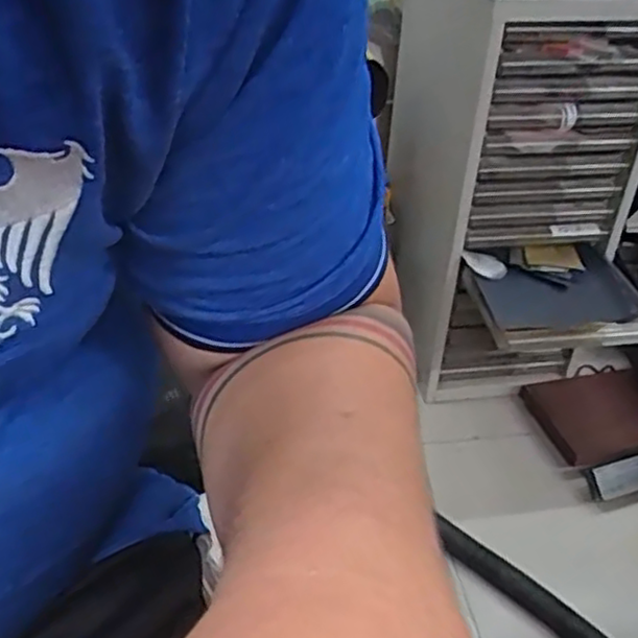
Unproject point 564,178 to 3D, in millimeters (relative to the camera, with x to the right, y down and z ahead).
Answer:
(381, -219, 1137)

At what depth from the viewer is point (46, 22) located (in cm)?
18.2

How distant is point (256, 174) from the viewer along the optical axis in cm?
24.3

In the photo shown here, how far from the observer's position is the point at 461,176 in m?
1.06

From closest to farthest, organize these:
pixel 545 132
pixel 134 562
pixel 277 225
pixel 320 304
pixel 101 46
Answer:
pixel 101 46
pixel 277 225
pixel 320 304
pixel 134 562
pixel 545 132

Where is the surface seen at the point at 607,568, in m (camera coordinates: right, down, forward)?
(0.465, 0.402, 1.205)

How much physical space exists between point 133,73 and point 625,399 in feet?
4.24

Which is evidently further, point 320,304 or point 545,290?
point 545,290

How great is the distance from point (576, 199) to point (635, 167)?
0.330ft

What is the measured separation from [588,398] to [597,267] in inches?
10.64

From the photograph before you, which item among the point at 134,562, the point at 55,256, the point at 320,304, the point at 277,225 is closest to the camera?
the point at 55,256

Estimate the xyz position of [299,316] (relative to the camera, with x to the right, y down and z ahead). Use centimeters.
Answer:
(-0.8, -0.1, 30.7)

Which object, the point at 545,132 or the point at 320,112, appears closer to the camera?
the point at 320,112

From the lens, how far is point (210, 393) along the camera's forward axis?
31.9cm

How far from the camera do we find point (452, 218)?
1102 mm

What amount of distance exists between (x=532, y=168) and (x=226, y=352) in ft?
3.09

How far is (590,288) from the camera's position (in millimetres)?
1118

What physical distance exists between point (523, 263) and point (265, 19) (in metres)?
1.00

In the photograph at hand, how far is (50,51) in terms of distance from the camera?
185 mm

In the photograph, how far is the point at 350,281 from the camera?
0.31m

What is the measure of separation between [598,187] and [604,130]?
0.09m

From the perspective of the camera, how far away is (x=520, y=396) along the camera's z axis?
133.1 cm
